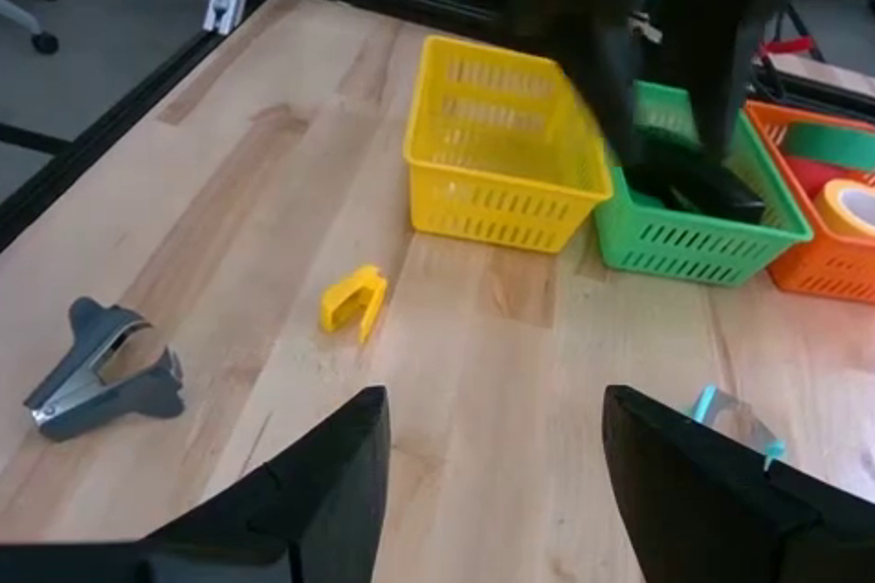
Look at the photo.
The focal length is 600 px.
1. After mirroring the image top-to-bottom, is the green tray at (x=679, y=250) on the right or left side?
right
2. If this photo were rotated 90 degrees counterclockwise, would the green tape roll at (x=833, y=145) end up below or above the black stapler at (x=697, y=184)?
above
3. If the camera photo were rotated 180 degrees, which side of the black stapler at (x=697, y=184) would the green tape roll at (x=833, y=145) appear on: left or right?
left
